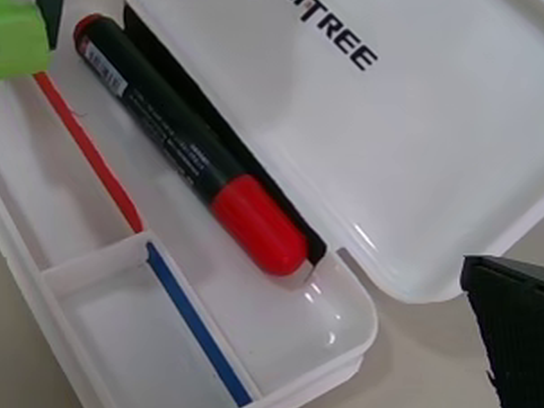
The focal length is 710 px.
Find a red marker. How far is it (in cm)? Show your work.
Location: (221, 182)
Edge pixels: (171, 161), (209, 128)
Size in pixels = √((209 - 171)² + (161 - 128)²) = 50 px
Actual size ≈ 1.6 cm
Distance = focal length · actual size / size in pixels = 710 · 1.6 / 50 = 22.7 cm
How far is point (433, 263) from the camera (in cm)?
19.8
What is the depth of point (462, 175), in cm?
19.0
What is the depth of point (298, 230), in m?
0.217
